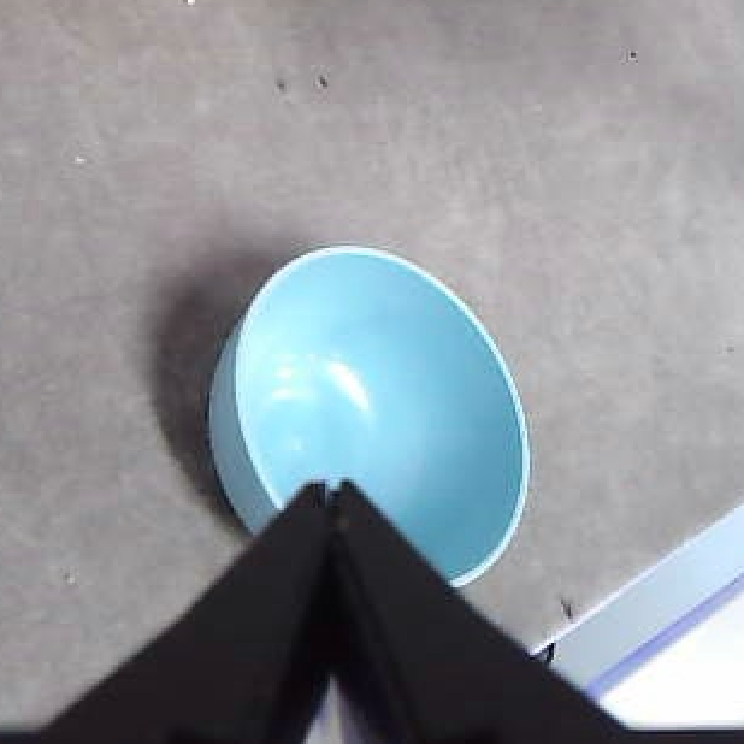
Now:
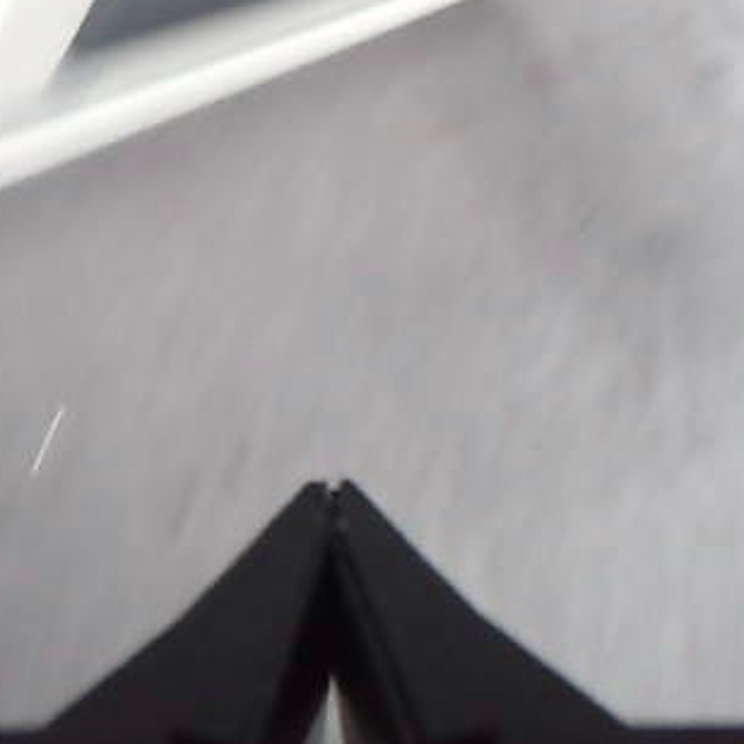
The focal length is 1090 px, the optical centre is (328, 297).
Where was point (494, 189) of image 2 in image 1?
[557, 5]
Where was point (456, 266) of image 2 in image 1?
[517, 42]
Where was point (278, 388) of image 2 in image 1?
[364, 60]
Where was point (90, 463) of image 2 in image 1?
[217, 44]
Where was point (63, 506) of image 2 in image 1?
[193, 62]
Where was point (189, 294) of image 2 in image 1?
out of view
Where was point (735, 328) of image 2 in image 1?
[739, 181]
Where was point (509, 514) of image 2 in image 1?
[529, 221]
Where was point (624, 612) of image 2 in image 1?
[610, 327]
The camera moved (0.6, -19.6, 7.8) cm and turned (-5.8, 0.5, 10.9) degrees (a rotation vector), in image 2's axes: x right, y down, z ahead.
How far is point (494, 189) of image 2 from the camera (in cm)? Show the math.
In image 1: (557, 5)
Lens distortion: small
Without the rotation = (557, 5) rotated by (5.8, -0.5, -10.9) degrees = (483, -155)
Disparity in y = -155 − 189 = -344 px
Pixels from centre = -155 − 297 = -452 px
Depth = (focal length × move down − pixels from centre × move ahead) ÷ disparity = (1090 × (-19.6) − (-452) × 7.8) ÷ (-344) = (-21364 − (-3525.6)) ÷ (-344) = -17838.4 ÷ (-344) = 51.9 cm
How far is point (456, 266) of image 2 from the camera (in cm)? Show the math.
In image 1: (517, 42)
Lens distortion: small
Without the rotation = (517, 42) rotated by (5.8, -0.5, -10.9) degrees = (449, -108)
Disparity in y = -108 − 266 = -374 px
Pixels from centre = -108 − 297 = -405 px
Depth = (focal length × move down − pixels from centre × move ahead) ÷ disparity = (1090 × (-19.6) − (-405) × 7.8) ÷ (-374) = (-21364 − (-3159)) ÷ (-374) = -18205 ÷ (-374) = 48.7 cm
